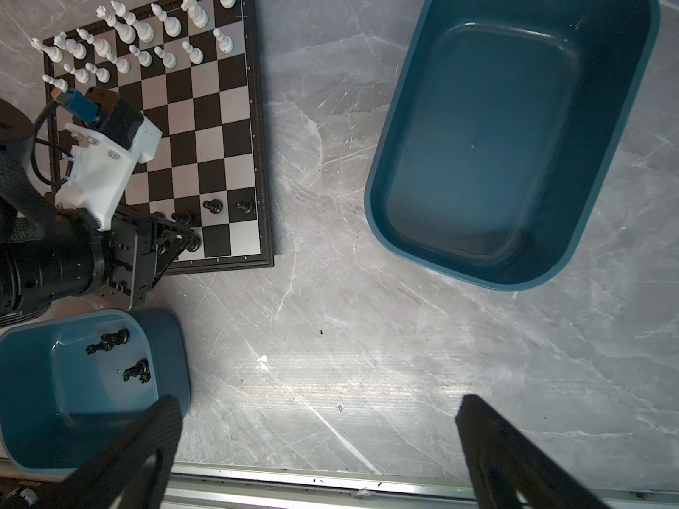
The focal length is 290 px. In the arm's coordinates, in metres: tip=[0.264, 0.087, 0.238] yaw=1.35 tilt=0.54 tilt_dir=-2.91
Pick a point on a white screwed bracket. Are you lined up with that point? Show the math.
White screwed bracket: pixel (101, 162)
Where the gripper would land: (367, 297)
Gap right in the image ≈ -0.183 m
Gap up in the image ≈ 0.111 m
Image right, in the arm's axes = (cos(yaw), sin(yaw)) = (cos(1.35), sin(1.35)) = (0.219, 0.976)
Image up, in the arm's axes = (-sin(yaw), cos(yaw)) = (-0.976, 0.219)
Move = gap right × image right + gap up × image up = -0.183 × (0.219, 0.976) + 0.111 × (-0.976, 0.219) = (-0.148, -0.154) m
Goal = tip + move = (0.264, 0.087) + (-0.148, -0.154) = (0.116, -0.067) m
Length of the move = √((-0.148)² + (-0.154)²) = 0.214 m
Lined up (within 0.02 m)? 0.214 ≥ 0.02, so no
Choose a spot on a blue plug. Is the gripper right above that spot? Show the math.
Blue plug: pixel (77, 103)
Where the gripper would land: (367, 297)
Gap right in the image ≈ -0.177 m
Gap up in the image ≈ 0.142 m
Image right, in the arm's axes = (cos(yaw), sin(yaw)) = (cos(1.35), sin(1.35)) = (0.219, 0.976)
Image up, in the arm's axes = (-sin(yaw), cos(yaw)) = (-0.976, 0.219)
Move = gap right × image right + gap up × image up = -0.177 × (0.219, 0.976) + 0.142 × (-0.976, 0.219) = (-0.177, -0.142) m
Goal = tip + move = (0.264, 0.087) + (-0.177, -0.142) = (0.087, -0.055) m
Length of the move = √((-0.177)² + (-0.142)²) = 0.227 m
Lined up (within 0.02 m)? 0.227 ≥ 0.02, so no
